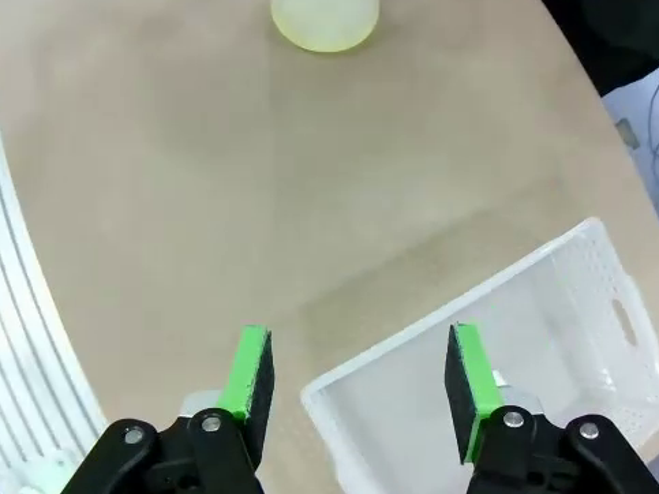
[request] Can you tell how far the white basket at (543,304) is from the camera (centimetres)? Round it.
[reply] It's 44 centimetres away.
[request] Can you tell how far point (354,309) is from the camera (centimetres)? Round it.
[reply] It's 42 centimetres away.
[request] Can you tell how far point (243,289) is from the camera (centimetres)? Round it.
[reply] It's 41 centimetres away.
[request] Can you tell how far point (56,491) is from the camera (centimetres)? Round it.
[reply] It's 48 centimetres away.
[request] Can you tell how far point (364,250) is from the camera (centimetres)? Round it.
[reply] It's 43 centimetres away.
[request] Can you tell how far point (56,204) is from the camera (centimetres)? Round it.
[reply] It's 40 centimetres away.
